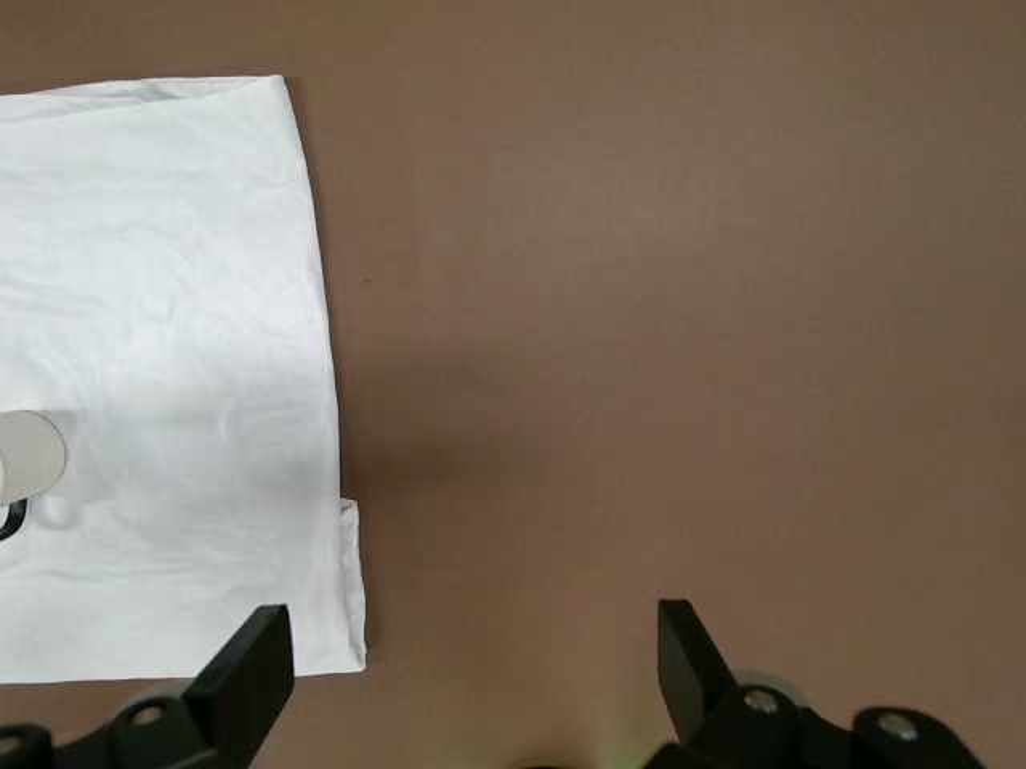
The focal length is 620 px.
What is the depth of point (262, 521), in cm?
62.4
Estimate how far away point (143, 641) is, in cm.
64.3
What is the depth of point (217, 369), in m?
0.61
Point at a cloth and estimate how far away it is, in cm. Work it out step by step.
Pixel: (161, 321)
Edges: (165, 79), (183, 676)
Apparent size = √((183 − 165)² + (676 − 79)²) = 597 px
Actual size ≈ 59.8 cm
Depth = focal length × actual size ÷ apparent size = 620 × 59.8 ÷ 597 = 62.1 cm
